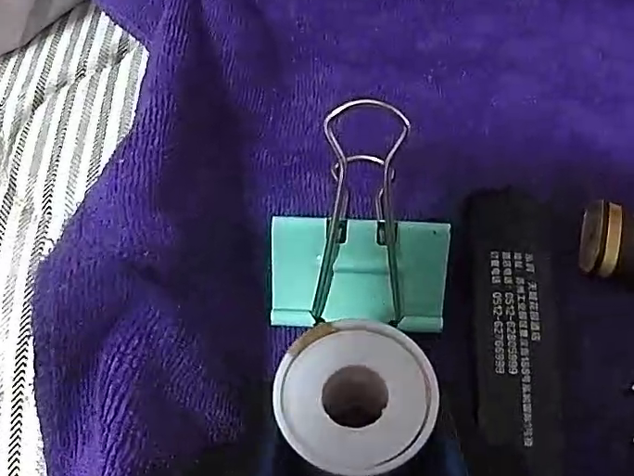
For the green binder clip at (x=334, y=266) versus the towel at (x=571, y=70), closer to the camera is the green binder clip.
The depth at the tape roll at (x=355, y=392) is 4 inches.
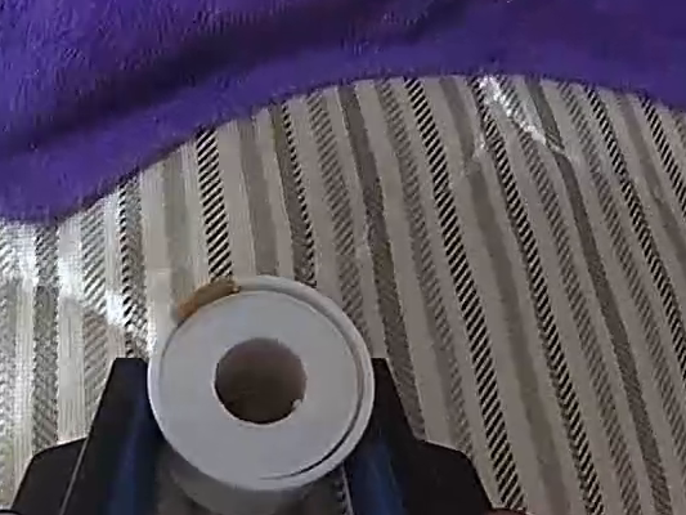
The depth at the tape roll at (x=263, y=381) is 4 inches.
